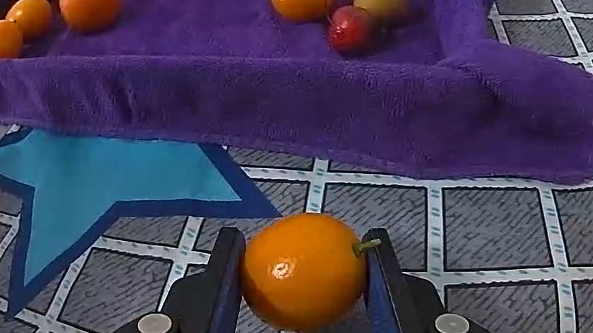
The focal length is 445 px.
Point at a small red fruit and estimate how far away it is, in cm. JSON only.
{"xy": [350, 28], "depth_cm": 19.9}
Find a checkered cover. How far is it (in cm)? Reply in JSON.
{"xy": [547, 251], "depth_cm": 12.8}
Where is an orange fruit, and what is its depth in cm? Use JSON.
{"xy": [303, 272], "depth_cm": 10.0}
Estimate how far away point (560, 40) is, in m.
0.21
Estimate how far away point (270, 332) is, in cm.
12.4
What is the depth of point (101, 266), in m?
0.15
